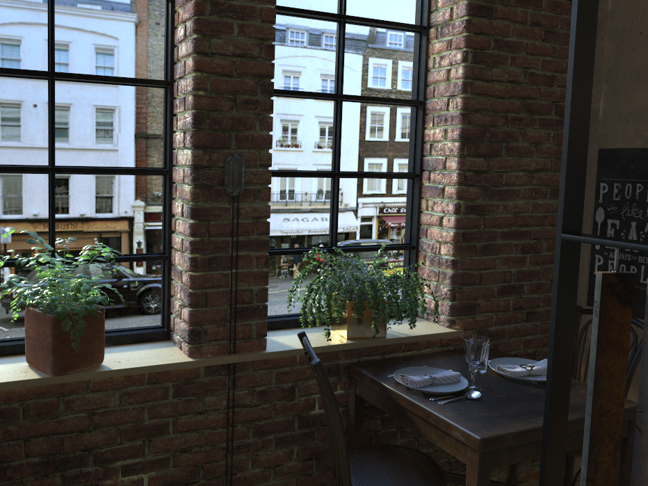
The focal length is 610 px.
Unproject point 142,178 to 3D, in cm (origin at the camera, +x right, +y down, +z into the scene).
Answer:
(-71, -25, 233)

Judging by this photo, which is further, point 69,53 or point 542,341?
point 542,341

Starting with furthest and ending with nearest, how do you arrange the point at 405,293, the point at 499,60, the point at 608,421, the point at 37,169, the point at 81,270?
the point at 499,60, the point at 405,293, the point at 81,270, the point at 37,169, the point at 608,421

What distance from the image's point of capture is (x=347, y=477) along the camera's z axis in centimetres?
212

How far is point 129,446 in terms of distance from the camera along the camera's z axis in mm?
2152

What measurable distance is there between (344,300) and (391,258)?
56 cm

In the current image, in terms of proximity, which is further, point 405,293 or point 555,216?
point 555,216

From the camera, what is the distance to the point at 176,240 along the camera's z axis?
232 centimetres

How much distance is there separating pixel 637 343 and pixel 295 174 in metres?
1.63

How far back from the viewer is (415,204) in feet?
9.79

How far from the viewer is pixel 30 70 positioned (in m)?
2.05

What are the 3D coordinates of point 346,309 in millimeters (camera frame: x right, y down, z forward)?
(91, 272, 2572)

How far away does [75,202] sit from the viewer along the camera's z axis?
7.28 feet

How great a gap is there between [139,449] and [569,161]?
5.76 ft

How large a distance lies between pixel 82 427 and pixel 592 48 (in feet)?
6.15

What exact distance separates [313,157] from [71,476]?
5.17ft

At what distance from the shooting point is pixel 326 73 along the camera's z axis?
2.68 metres

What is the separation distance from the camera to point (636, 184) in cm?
293

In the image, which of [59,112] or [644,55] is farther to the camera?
[644,55]

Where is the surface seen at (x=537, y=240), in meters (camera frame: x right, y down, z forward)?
(1.01, -0.01, 3.04)

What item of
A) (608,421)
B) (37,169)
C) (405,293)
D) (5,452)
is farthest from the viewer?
(405,293)

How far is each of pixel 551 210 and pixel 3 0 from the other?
2.53m

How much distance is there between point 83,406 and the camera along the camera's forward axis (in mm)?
2048
